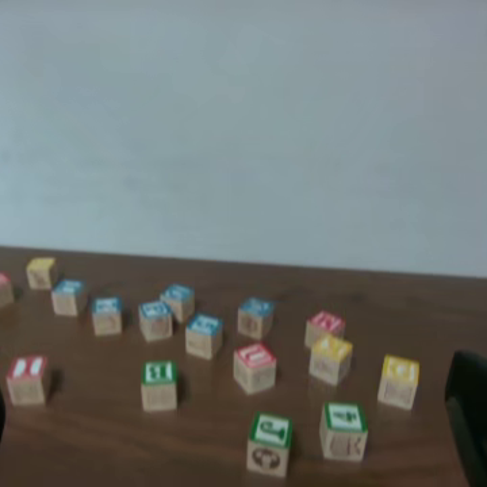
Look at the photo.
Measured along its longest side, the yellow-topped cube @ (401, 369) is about 4 centimetres.
